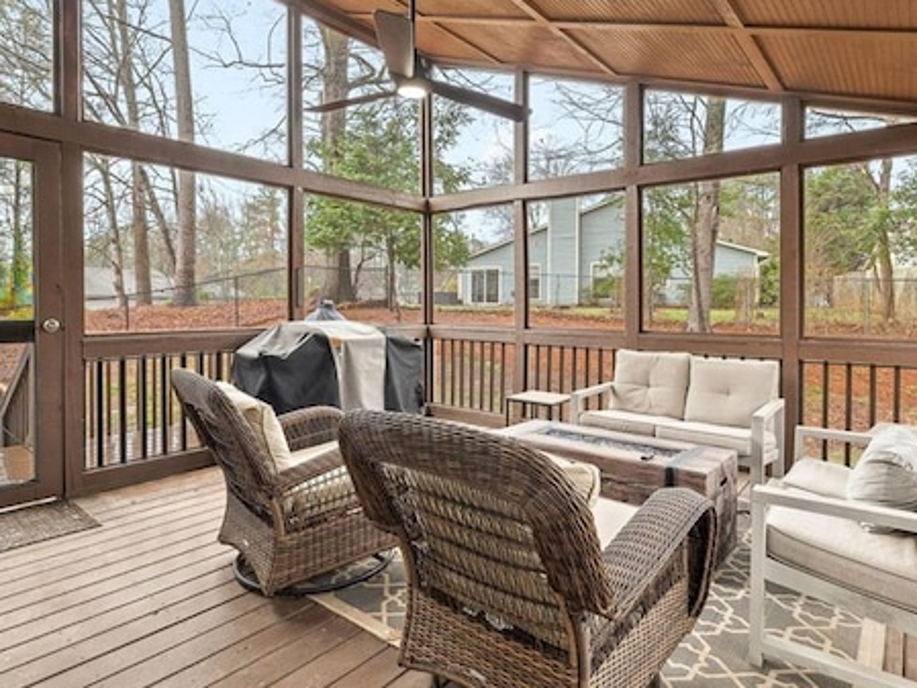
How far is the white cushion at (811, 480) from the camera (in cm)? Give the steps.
Edge pixels: (780, 479), (846, 495)
Physical size ≈ 32.0 cm
Apparent size = sqrt((846 - 780)^2 + (495 - 479)^2) = 68 px
Focal length ≈ 580 px
Depth = focal length * physical size / apparent size = 580 * 32.0 / 68 = 272.9 cm
